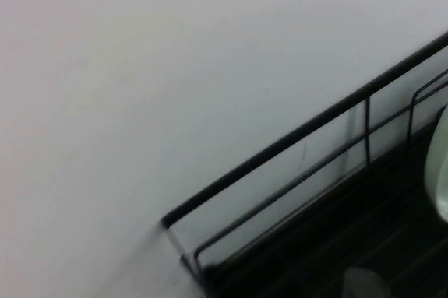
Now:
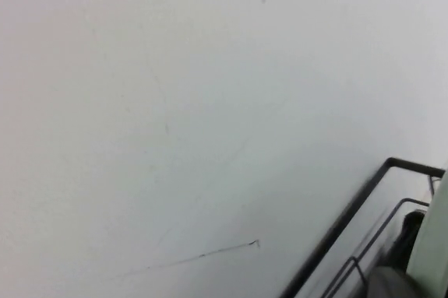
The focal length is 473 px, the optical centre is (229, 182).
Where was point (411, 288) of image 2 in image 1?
on the gripper
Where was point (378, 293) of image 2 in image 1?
on the gripper
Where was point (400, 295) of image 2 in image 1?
on the gripper
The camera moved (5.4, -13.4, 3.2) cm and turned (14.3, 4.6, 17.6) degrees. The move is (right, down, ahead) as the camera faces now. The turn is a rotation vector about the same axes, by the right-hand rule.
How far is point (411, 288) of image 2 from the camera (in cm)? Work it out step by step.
Same point in image 1: it moves with the camera, so can't triangulate
Estimated depth ~ 10.1 cm
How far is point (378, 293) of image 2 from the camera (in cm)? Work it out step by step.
Same point in image 1: it moves with the camera, so can't triangulate
Estimated depth ~ 11.1 cm
